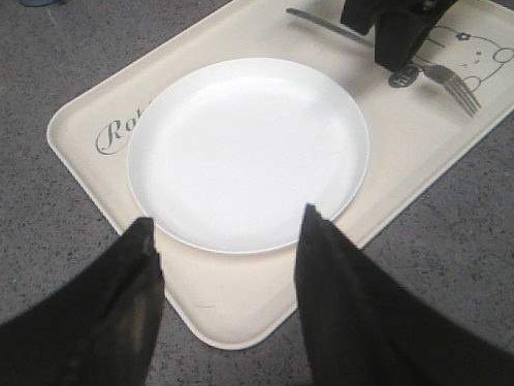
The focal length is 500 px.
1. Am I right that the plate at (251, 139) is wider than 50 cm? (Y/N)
N
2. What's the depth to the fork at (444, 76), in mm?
It's 398 mm away.
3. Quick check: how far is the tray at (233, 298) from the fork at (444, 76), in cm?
roughly 23.4 cm
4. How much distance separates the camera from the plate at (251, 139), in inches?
16.0 in or so.
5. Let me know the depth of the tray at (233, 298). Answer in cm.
32.9 cm, roughly.
